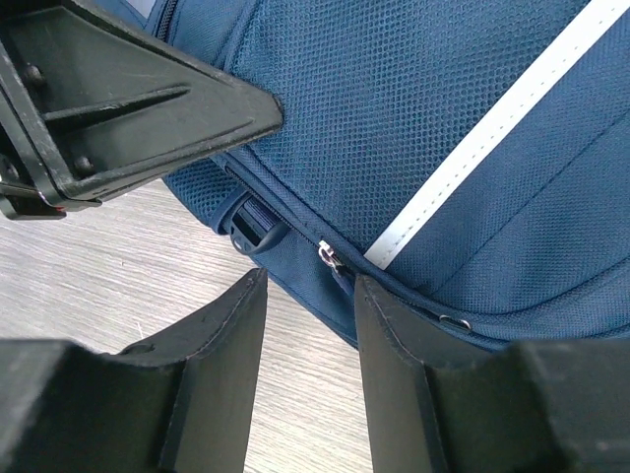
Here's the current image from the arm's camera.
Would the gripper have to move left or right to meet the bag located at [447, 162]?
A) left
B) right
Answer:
B) right
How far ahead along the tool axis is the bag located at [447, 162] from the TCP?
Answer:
1.6 cm.
